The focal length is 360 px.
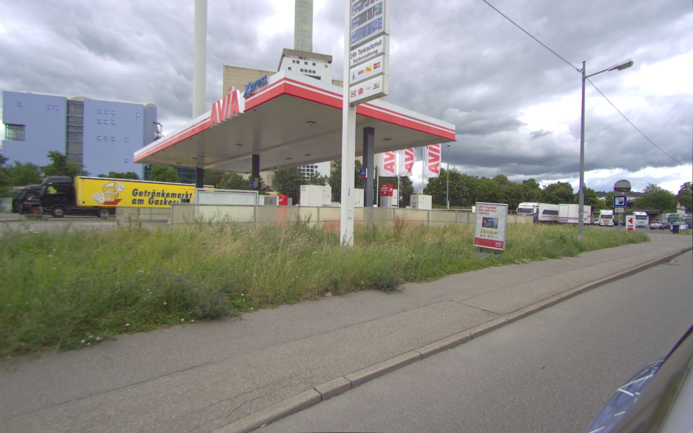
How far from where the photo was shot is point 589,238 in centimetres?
1492

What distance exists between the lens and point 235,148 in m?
22.7

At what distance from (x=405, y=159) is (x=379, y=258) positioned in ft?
107

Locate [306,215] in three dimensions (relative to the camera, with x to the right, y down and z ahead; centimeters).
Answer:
(-117, 9, 1175)

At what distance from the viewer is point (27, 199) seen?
138 ft

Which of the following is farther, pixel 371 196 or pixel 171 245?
pixel 371 196

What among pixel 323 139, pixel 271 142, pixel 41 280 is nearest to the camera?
pixel 41 280

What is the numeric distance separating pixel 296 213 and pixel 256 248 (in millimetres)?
4941

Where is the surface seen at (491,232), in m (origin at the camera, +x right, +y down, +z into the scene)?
(4.31, 0.55, 10.32)

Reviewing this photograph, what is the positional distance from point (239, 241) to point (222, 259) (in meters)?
1.20

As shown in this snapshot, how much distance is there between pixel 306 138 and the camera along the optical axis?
18946mm

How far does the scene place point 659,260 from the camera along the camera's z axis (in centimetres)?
1242

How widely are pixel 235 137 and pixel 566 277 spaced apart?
54.3 feet

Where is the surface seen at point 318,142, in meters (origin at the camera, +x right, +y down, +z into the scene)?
(-1.33, -3.79, 20.11)

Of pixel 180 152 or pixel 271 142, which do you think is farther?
pixel 180 152

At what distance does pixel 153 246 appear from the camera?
6.72 metres

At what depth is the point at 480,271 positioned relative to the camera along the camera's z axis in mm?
8267

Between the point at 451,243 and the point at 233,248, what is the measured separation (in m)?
5.52

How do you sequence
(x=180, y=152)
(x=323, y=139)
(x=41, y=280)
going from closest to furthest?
(x=41, y=280), (x=323, y=139), (x=180, y=152)

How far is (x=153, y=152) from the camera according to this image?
24303mm

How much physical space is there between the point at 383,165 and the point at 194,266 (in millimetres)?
34698

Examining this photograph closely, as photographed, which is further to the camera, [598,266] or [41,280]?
[598,266]

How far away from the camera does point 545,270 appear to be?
29.4ft
